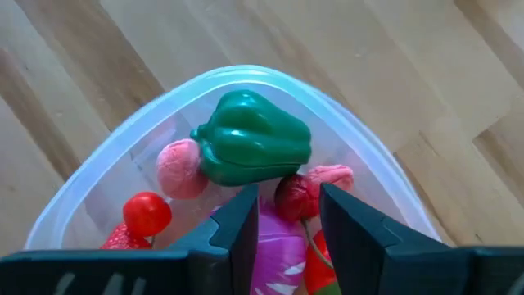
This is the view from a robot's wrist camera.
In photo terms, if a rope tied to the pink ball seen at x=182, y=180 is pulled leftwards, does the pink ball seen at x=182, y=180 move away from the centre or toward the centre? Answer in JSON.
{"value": "away from the centre"}
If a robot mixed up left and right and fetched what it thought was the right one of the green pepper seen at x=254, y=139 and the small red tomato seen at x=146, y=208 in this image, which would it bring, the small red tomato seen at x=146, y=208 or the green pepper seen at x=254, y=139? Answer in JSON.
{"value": "the small red tomato"}
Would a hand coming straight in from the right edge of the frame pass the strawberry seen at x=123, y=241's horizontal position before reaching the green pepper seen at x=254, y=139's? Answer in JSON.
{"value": "no"}
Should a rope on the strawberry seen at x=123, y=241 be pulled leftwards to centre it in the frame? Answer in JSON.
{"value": "no"}
